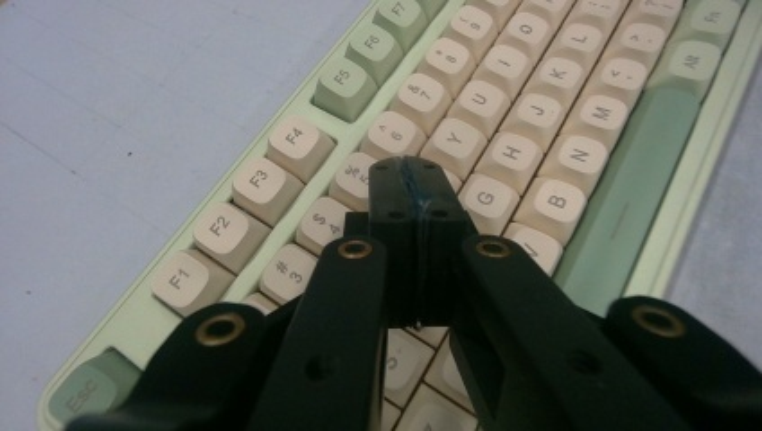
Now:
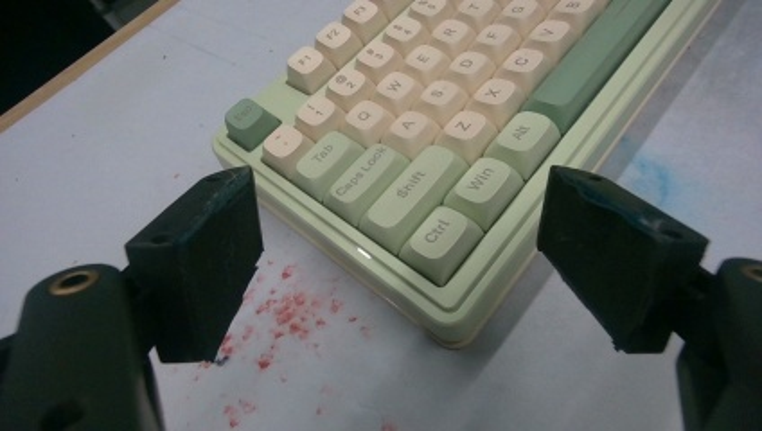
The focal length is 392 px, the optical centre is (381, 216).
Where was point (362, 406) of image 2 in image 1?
out of view
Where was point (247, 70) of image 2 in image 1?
[96, 188]
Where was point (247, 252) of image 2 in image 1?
on the gripper
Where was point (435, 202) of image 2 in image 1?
out of view
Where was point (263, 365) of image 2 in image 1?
out of view
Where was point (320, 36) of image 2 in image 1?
[200, 231]
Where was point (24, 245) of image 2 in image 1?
out of view
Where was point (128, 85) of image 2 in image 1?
out of view
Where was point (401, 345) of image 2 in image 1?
out of view
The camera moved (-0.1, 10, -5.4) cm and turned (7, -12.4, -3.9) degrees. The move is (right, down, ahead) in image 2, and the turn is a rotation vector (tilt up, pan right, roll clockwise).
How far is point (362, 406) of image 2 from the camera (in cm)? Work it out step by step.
In image 1: out of view, so can't triangulate
Depth ≈ 12.7 cm
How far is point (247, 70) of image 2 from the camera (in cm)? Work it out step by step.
In image 1: (96, 188)
Lens distortion: small
Corrected for the turn = (96, 188) rotated by (-7, 12.4, 3.9) degrees = (211, 222)
Parallax in y = 222 - 70 = 152 px
Pixels from centre = 222 - 216 = 6 px
Depth = (focal length * move down - pixels from centre * move ahead) / parallax = (392 * 10 - 6 * (-5.4)) / 152 = (3920 - (-32.4)) / 152 = 3952.4 / 152 = 26.0 cm
